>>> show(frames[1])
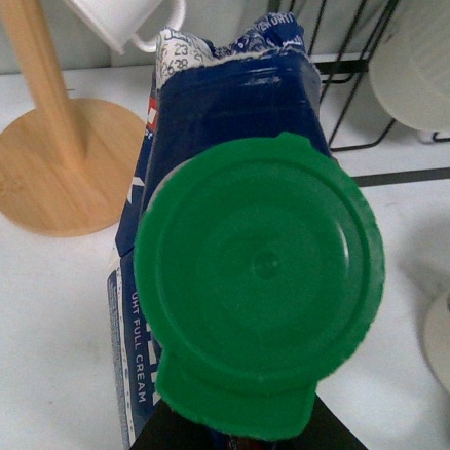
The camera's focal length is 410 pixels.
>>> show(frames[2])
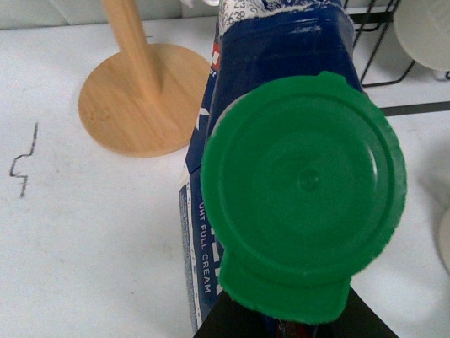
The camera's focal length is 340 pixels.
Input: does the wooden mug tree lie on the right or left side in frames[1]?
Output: left
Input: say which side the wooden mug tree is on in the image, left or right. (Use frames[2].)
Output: left
